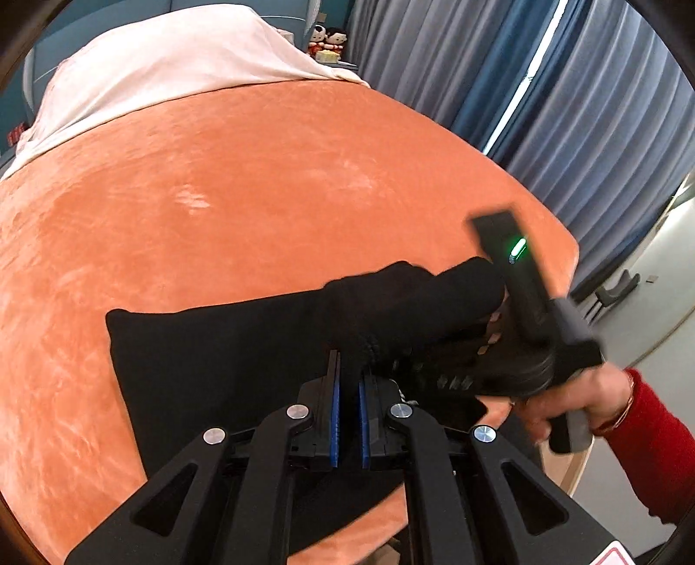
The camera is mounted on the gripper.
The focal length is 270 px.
**Question:** Checking: how far is the spot at pixel <536, 304> from my camera right now?
Options: 5 centimetres | 11 centimetres
**Answer:** 11 centimetres

**Question:** In terms of distance to the camera, which is greater: the spot at pixel <524, 168> or the spot at pixel <140, 197>?
Options: the spot at pixel <140, 197> | the spot at pixel <524, 168>
**Answer:** the spot at pixel <524, 168>

**Question:** Roughly how far is the spot at pixel <322, 234> from the spot at pixel <140, 197> in the actual scene?
Options: 54 centimetres | 170 centimetres | 96 centimetres | 30 centimetres
**Answer:** 30 centimetres

**Question:** please estimate depth for the spot at pixel <186, 214>
Options: 9 centimetres | 31 centimetres | 16 centimetres
**Answer:** 31 centimetres

**Question:** Tell me the distance from the camera to the spot at pixel <329, 77>.
Options: 93 centimetres | 191 centimetres | 45 centimetres | 393 centimetres
**Answer:** 93 centimetres

**Question:** Work out which of the spot at pixel <322, 234> and the spot at pixel <420, 493> is closer to the camera.
Options: the spot at pixel <322, 234> | the spot at pixel <420, 493>
**Answer:** the spot at pixel <420, 493>

